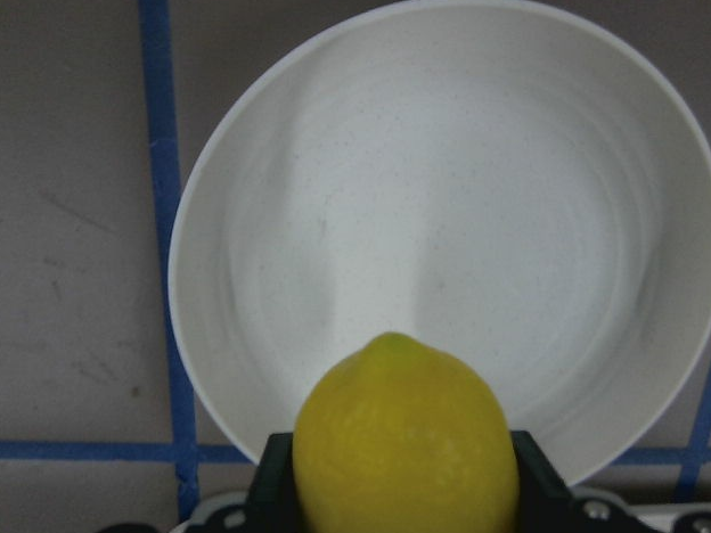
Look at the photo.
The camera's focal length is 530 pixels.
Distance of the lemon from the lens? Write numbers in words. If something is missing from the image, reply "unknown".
one hundred twenty-one millimetres
